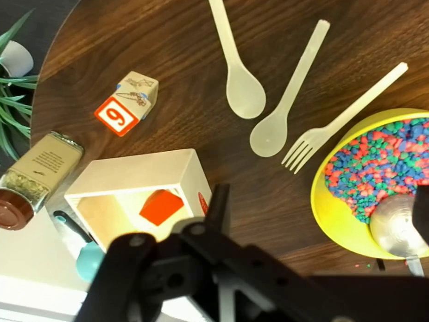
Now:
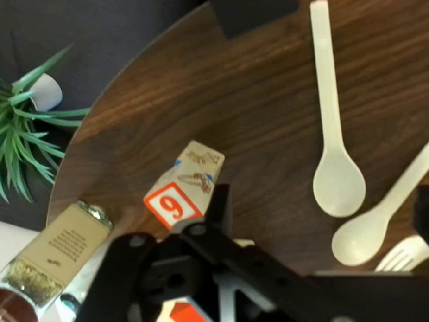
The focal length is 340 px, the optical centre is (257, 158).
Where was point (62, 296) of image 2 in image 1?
[54, 212]
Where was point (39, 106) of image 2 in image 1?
[12, 72]
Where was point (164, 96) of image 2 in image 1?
[102, 36]
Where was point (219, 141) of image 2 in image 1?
[152, 70]
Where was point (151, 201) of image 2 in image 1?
[100, 114]
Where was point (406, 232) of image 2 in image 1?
[304, 128]
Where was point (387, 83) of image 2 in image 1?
[264, 10]
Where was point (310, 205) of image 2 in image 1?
[230, 114]
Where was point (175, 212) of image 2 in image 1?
[119, 121]
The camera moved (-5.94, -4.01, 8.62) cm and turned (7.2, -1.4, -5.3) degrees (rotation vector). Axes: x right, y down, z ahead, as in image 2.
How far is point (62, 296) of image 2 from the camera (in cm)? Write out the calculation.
In image 1: (54, 212)
Lens distortion: small
Corrected for the turn = (54, 212) rotated by (-7.2, 1.4, 5.3) degrees = (54, 237)
Parallax in y = 237 - 296 = -59 px
Pixels from centre = 237 - 158 = 79 px
Depth = (focal length * move down - pixels from centre * move ahead) / parallax = (340 * (-4.01) - 79 * 8.62) / (-59) = (-1363.4 - 680.98) / (-59) = -2044.38 / (-59) = 34.7 cm
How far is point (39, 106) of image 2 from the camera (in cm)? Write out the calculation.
In image 1: (12, 72)
Lens distortion: small
Corrected for the turn = (12, 72) rotated by (-7.2, 1.4, 5.3) degrees = (37, 97)
Parallax in y = 97 - 106 = -9 px, too small to triangulate
Depth by eye: about 90.2 cm
